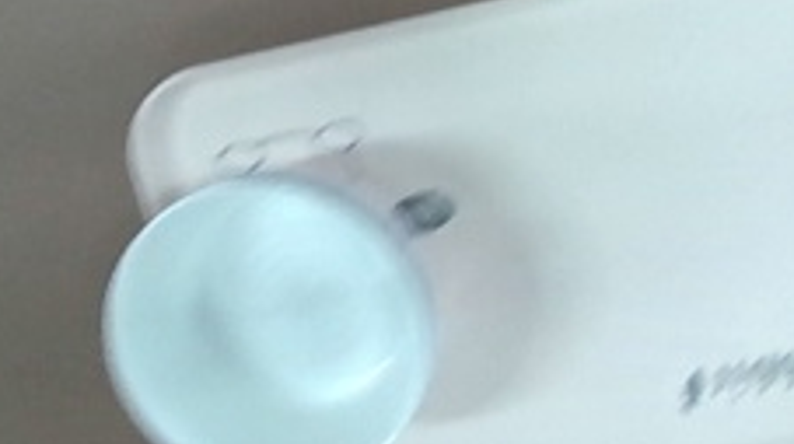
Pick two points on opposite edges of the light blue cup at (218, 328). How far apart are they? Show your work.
Actual size ≈ 12.2 cm
Endpoints: (103, 328), (431, 328)
Size in the image = 431 - 103 = 328 px
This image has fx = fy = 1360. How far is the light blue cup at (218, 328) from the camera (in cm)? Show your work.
Depth = focal length × actual size / size in the image = 1360 × 12.2 / 328 = 50.6 cm
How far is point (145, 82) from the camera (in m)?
0.540
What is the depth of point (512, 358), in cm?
54.9
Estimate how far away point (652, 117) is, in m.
0.524
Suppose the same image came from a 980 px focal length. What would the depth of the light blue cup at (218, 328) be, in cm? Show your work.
Depth = focal length × actual size / size in the image = 980 × 12.2 / 328 = 36.5 cm
